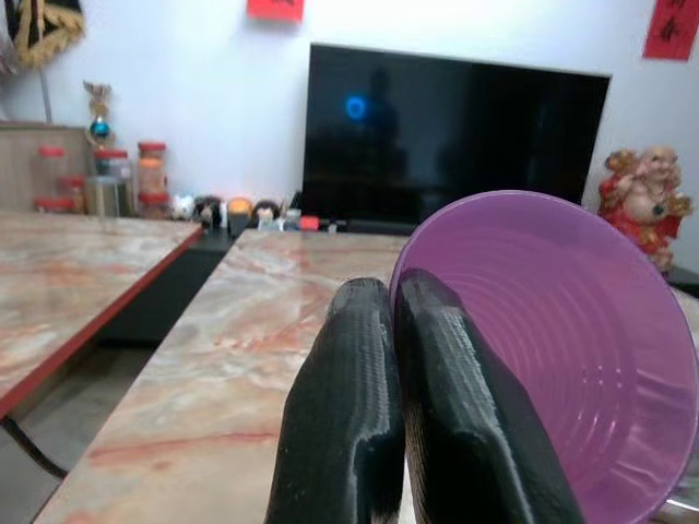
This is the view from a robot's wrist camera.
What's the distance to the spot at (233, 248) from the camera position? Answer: 864mm or so.
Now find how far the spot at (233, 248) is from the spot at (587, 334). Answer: 802mm or so.
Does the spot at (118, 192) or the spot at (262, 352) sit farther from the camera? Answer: I think the spot at (118, 192).
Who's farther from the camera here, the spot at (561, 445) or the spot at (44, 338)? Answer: The spot at (44, 338), it's more distant.
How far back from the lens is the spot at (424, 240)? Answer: Roughly 110mm.
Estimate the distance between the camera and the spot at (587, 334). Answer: Roughly 121mm.
